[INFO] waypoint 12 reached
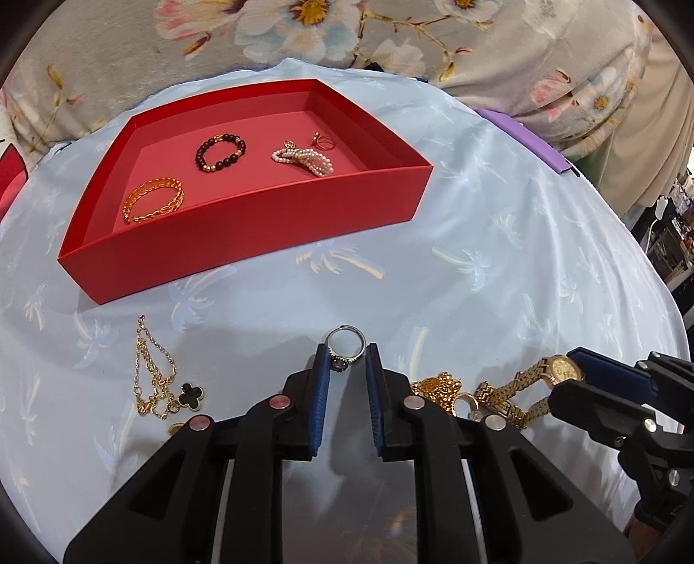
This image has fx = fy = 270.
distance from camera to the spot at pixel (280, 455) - 62mm
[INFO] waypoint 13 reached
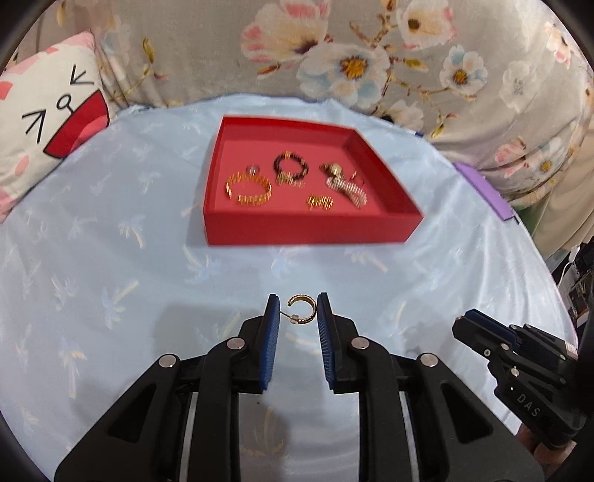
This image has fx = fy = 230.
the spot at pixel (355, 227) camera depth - 233mm
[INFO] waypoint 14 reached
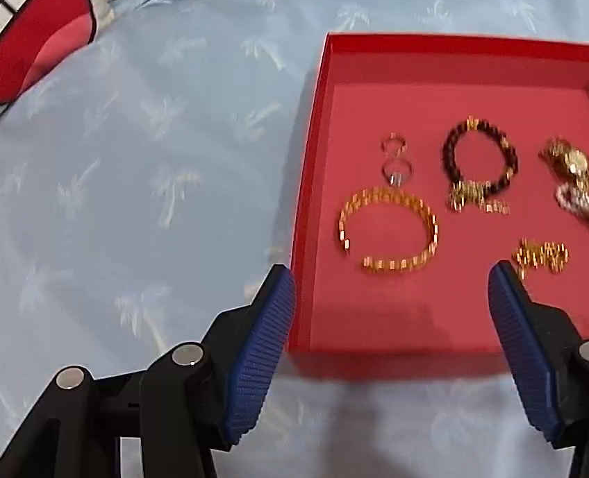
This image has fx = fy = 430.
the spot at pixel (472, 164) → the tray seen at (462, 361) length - 152mm
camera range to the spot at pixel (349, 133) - 298mm
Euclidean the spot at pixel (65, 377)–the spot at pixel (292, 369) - 145mm
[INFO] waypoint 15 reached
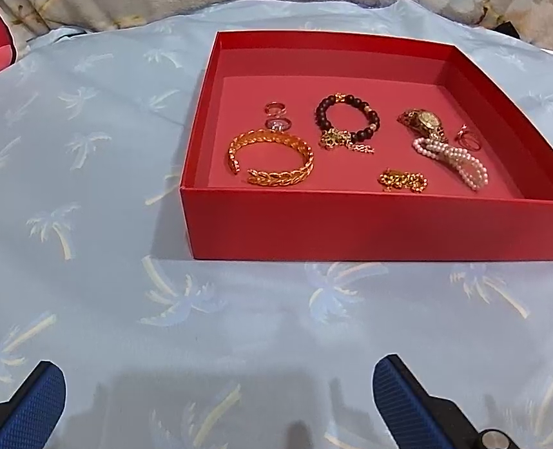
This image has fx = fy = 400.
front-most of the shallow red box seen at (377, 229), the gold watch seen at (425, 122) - The shallow red box
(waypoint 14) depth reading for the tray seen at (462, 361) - 167mm
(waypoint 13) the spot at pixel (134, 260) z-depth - 185mm
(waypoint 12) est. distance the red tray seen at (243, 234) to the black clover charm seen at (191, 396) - 90mm
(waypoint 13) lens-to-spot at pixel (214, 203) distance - 253mm
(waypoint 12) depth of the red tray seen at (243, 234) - 139mm
